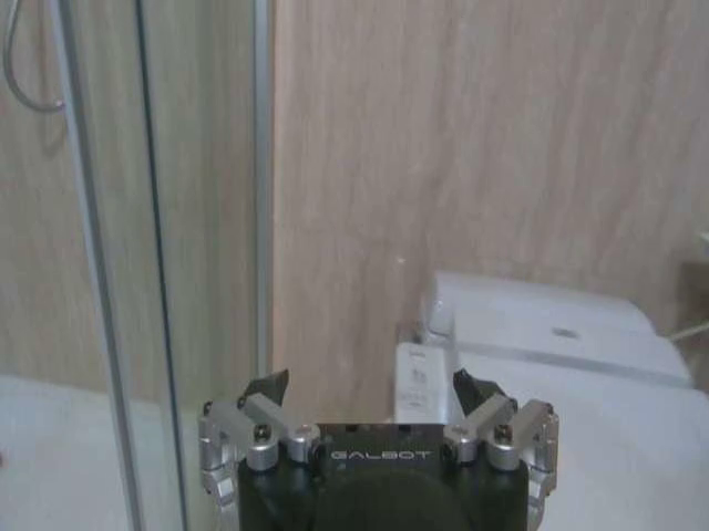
Query: Distance of pixel (250, 304) from camera < 200 cm? True or false?
Result: true
Query: Distance of pixel (606, 434) from camera < 89 cm? True or false?
Result: true
Query: Distance of pixel (622, 313) from camera < 100 cm? True or false?
Result: true
Query: Distance of pixel (438, 239) from camera < 44 cm? True or false?
Result: false
Query: Distance of pixel (591, 474) from camera < 80 cm? True or false?
Result: true
